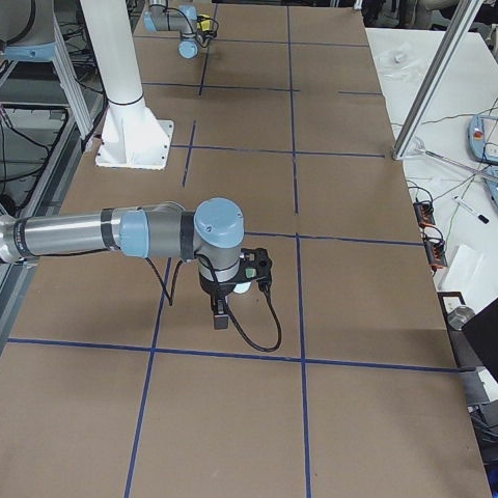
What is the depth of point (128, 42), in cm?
113.0
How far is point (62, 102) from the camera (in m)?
1.31
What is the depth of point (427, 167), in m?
1.57
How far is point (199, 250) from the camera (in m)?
0.60
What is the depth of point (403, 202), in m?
1.32
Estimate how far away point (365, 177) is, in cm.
139.7
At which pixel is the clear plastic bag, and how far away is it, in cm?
(397, 63), 196.2 cm
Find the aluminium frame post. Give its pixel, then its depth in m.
(464, 18), 1.015 m
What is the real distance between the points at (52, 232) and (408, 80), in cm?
189.4
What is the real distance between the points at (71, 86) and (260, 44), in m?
1.08
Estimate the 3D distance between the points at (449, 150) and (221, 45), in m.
1.19
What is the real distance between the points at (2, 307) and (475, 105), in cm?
254.7
